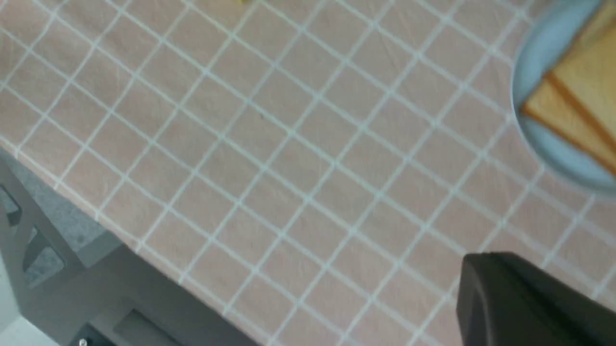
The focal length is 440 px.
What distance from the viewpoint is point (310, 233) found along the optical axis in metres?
0.382

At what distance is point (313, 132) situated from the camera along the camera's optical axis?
38.4 cm

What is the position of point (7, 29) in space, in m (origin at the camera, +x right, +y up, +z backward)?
(-0.288, 0.141, -0.405)

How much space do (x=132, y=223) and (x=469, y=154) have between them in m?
0.303

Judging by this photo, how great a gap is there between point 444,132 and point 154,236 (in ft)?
0.890

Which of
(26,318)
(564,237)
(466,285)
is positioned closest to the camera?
(466,285)

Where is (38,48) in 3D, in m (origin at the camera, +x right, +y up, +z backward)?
(-0.256, 0.122, -0.402)

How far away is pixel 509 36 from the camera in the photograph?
0.377m

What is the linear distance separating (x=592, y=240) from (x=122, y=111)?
422 mm

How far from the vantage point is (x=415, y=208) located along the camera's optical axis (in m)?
0.377

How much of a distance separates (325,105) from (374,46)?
6.7 cm

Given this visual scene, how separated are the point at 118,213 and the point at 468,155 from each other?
0.312 metres

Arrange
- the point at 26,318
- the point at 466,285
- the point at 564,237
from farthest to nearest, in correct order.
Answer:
the point at 26,318 > the point at 564,237 > the point at 466,285

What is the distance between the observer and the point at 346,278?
37.9 centimetres

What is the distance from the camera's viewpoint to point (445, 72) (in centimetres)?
37.9

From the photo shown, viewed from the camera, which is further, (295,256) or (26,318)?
(26,318)

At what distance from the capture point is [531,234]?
37.1 centimetres

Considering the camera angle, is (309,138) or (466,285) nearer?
(466,285)

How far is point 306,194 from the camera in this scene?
383 mm

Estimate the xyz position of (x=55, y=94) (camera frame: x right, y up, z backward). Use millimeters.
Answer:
(-239, 78, -400)

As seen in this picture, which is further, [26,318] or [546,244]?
[26,318]

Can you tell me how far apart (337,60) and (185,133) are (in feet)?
0.493

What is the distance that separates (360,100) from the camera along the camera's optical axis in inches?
15.06
